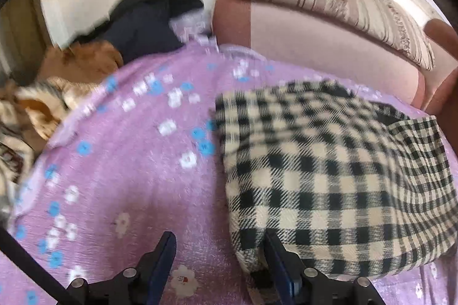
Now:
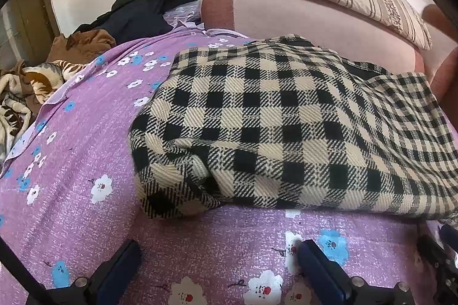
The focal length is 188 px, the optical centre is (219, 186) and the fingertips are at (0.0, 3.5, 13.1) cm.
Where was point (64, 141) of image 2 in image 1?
[97, 206]
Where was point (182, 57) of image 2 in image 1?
[228, 105]
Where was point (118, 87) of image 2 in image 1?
[146, 128]
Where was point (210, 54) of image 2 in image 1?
[260, 105]
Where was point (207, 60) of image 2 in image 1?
[261, 115]
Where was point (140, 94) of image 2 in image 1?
[182, 146]
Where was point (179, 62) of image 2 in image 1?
[226, 111]
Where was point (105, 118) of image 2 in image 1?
[147, 179]
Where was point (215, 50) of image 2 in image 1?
[263, 99]
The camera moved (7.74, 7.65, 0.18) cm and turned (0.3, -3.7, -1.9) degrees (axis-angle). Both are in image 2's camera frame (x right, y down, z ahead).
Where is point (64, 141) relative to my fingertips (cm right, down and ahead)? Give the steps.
Same point in image 1: (97, 206)
Lens distortion: too large to triangulate
Estimated depth ≈ 17.5 cm
Right of the camera ≈ -19.9 cm
Down from the camera ≈ -5.7 cm
From the fingertips = (right, down, depth) - fingertips = (-19.9, -5.7, 17.5) - (0.0, 3.5, 13.1) = (-19.9, -9.2, 4.4) cm
Between the fingers? no
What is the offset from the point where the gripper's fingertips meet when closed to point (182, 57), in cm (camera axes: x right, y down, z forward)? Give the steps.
Same point in image 1: (228, 105)
Lens distortion: too large to triangulate
Estimated depth ≈ 20.8 cm
Right of the camera ≈ -5.1 cm
Down from the camera ≈ -17.4 cm
From the fingertips = (right, down, depth) - fingertips = (-5.1, -17.4, 20.8) - (0.0, 3.5, 13.1) = (-5.1, -20.9, 7.7) cm
Between the fingers? no
